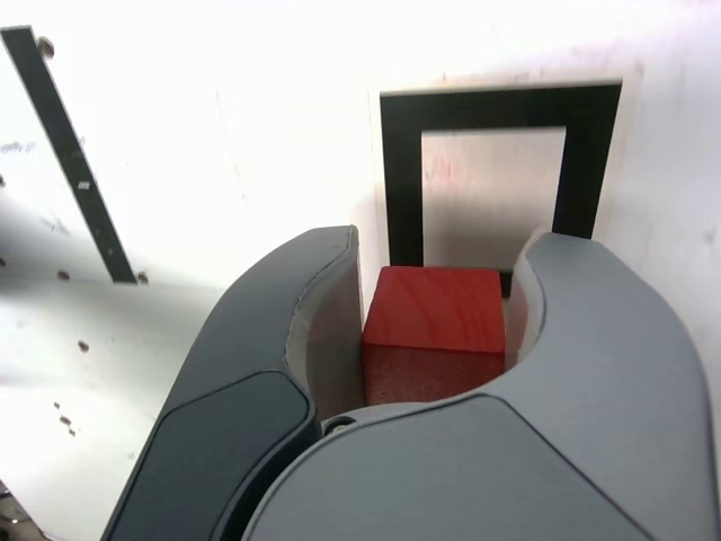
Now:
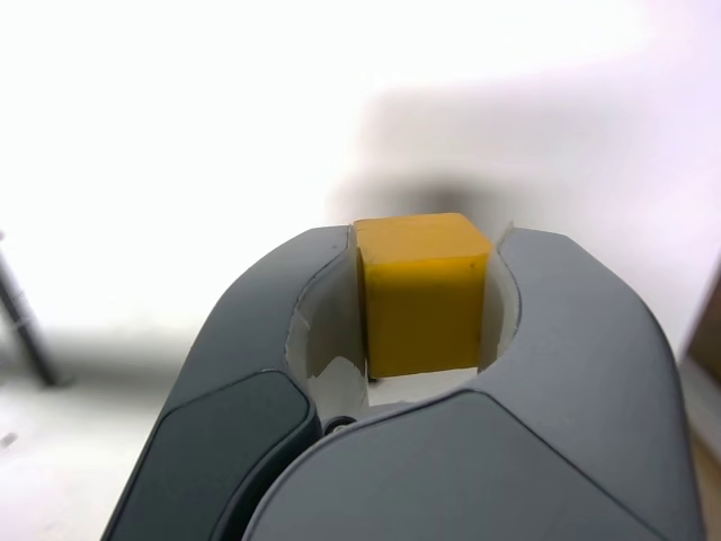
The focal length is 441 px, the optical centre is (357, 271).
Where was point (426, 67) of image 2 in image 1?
out of view
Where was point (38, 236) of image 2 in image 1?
[103, 32]
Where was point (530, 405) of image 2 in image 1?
on the gripper
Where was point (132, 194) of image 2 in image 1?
out of view
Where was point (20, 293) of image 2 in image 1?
[87, 131]
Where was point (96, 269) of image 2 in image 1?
[178, 87]
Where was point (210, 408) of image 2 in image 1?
on the gripper
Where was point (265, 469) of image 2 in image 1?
on the gripper
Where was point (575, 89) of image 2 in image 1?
out of view
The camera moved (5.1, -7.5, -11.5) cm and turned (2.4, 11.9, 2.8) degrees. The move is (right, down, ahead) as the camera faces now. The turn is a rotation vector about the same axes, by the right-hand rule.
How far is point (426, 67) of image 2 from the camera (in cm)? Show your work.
Match in image 1: out of view, so can't triangulate
Depth ≈ 24.2 cm
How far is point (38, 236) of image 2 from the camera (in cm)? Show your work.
Match in image 1: (103, 32)
Lens distortion: small
Without the rotation = (103, 32) rotated by (-2.4, -11.9, -2.8) degrees = (-43, 36)
Disparity in y = 36 − 236 = -200 px
Pixels from centre = 36 − 271 = -235 px
Depth = (focal length × move down − pixels from centre × move ahead) / disparity = (441 × (-7.5) − (-235) × (-11.5)) / (-200) = (-3307.5 − 2702.5) / (-200) = -6010 / (-200) = 30.1 cm
